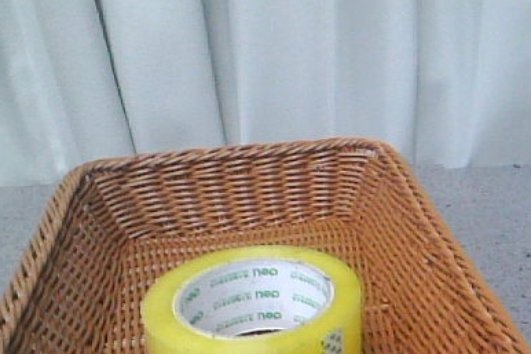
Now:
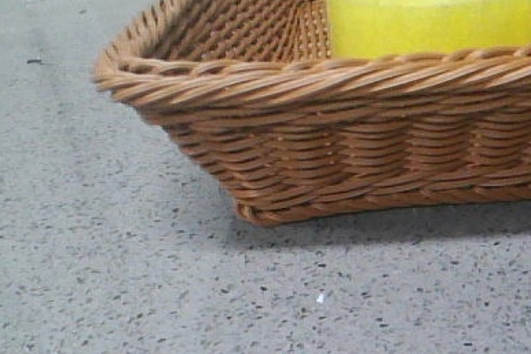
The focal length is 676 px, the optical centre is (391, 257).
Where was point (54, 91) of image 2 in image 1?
out of view
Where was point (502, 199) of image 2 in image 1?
out of view
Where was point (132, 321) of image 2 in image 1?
out of view
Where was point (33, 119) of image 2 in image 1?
out of view
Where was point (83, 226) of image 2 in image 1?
out of view
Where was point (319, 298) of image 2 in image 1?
out of view
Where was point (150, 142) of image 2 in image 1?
out of view
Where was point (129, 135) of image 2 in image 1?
out of view
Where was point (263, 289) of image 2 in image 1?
out of view
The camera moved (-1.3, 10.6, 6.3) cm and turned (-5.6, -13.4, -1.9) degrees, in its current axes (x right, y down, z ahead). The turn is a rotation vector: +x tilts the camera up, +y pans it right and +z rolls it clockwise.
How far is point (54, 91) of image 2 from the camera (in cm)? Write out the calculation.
In image 1: out of view, so can't triangulate
Depth ≈ 40.5 cm
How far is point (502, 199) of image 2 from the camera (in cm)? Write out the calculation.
In image 1: out of view, so can't triangulate
Depth ≈ 25.6 cm
